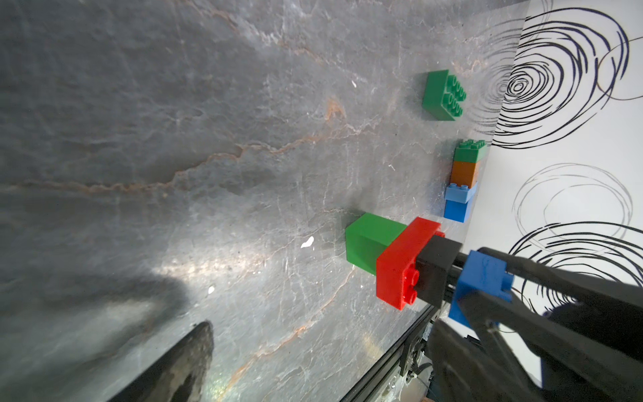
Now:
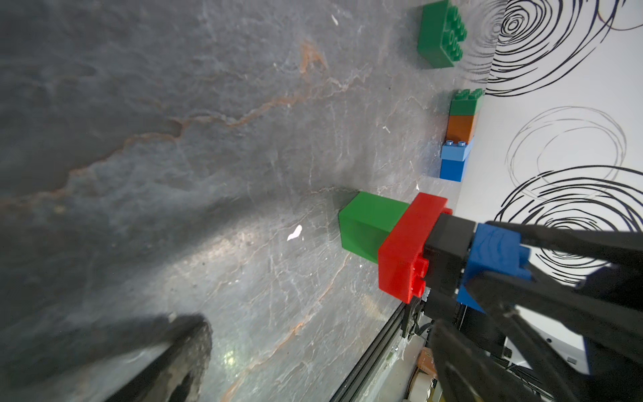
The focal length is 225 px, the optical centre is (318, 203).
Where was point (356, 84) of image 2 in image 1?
[367, 130]
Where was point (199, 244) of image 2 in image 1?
[238, 236]
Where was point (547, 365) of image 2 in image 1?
[515, 377]
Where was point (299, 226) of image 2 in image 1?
[312, 237]
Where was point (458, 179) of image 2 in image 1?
[461, 220]
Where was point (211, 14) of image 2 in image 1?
[271, 81]
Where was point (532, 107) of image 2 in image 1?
[538, 161]
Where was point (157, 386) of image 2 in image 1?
on the gripper
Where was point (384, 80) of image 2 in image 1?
[391, 128]
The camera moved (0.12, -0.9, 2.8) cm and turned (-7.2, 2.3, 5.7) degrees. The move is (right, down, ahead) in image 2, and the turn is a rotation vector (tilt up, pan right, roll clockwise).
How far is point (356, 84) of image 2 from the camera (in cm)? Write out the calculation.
Same point in image 1: (367, 130)
Lens distortion: small, but non-square pixels can throw off triangulation
Estimated depth ~ 13.9 cm
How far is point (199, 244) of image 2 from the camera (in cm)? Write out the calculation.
Same point in image 1: (238, 236)
Lens distortion: small
Without the rotation = (238, 236) rotated by (7.2, -2.3, -5.7) degrees = (231, 216)
Disparity in x = 231 - 199 = 32 px
Pixels from centre = 231 - 318 = -87 px
Depth = (focal length * move right - pixels from centre * move ahead) / disparity = (225 * 0.12 - (-87) * 2.8) / 32 = (27 - (-243.6)) / 32 = 270.6 / 32 = 8.5 cm
